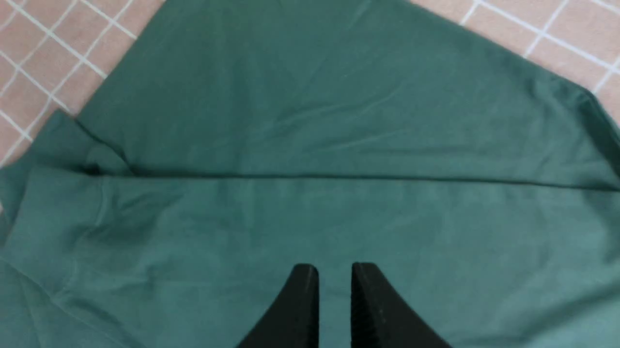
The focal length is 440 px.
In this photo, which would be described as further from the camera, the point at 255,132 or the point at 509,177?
the point at 255,132

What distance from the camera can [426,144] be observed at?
28.4 centimetres

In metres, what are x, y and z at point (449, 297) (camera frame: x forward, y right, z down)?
(0.261, 0.077, 0.068)

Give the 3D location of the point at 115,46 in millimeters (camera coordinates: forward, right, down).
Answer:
(359, -166, -111)

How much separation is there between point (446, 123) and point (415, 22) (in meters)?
0.075

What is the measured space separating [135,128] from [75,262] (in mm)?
108

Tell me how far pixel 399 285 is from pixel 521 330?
72 mm

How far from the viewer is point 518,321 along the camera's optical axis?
253mm

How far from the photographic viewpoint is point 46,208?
0.318 m

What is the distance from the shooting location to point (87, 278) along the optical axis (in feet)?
1.048

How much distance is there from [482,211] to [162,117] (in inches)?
9.32

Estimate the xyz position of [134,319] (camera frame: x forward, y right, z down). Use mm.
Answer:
(306, -128, 95)

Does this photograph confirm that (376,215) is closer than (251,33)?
Yes

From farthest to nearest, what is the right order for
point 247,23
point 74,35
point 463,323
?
point 74,35, point 247,23, point 463,323

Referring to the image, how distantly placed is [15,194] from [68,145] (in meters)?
0.059

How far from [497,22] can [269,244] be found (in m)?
0.211

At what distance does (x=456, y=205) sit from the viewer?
27.2 cm

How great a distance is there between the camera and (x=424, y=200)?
0.278 meters

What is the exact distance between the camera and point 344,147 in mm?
296

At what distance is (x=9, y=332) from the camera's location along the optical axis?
0.326 meters

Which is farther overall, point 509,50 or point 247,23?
point 247,23

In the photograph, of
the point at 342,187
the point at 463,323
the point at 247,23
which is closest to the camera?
the point at 463,323

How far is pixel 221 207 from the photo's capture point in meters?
0.305
